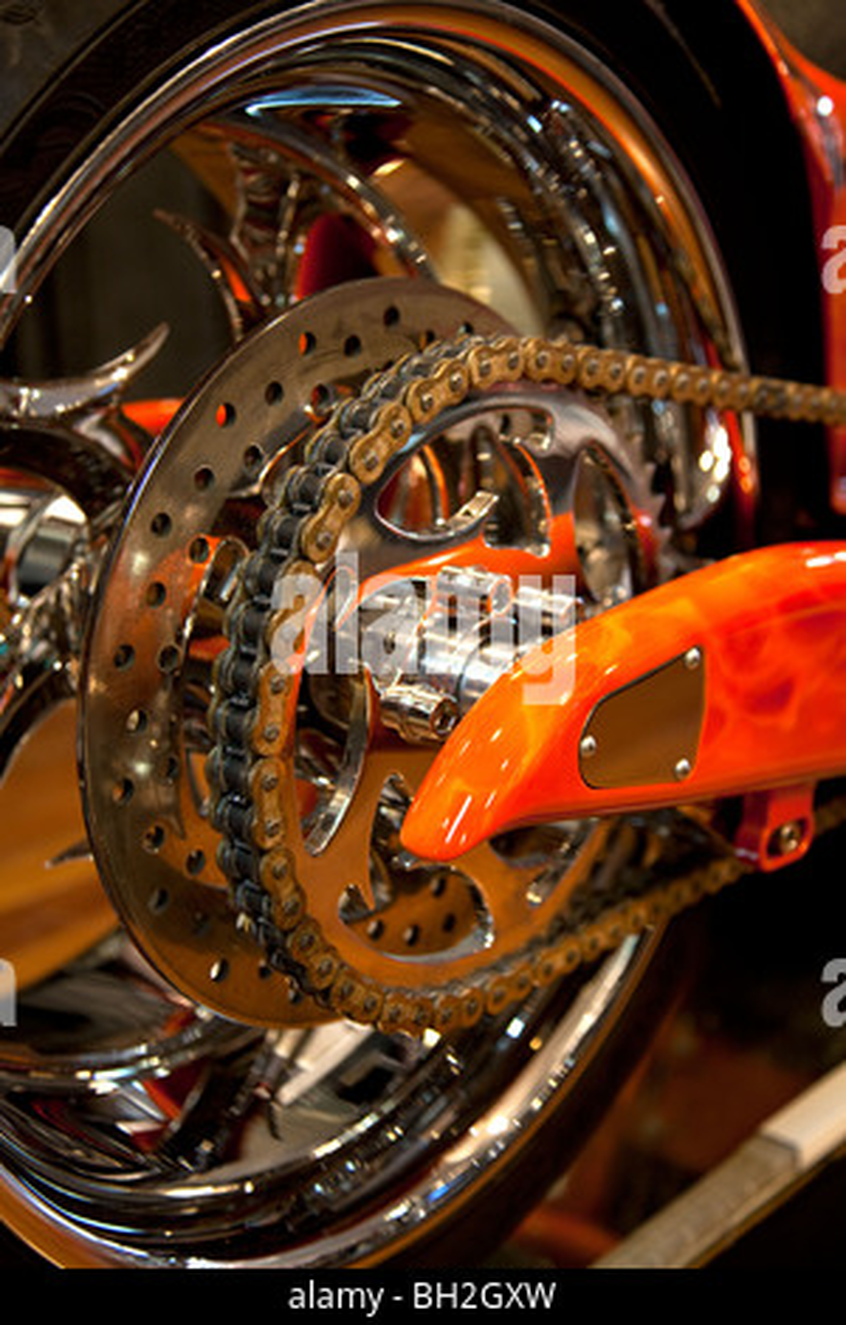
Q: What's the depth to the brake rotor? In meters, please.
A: 0.862
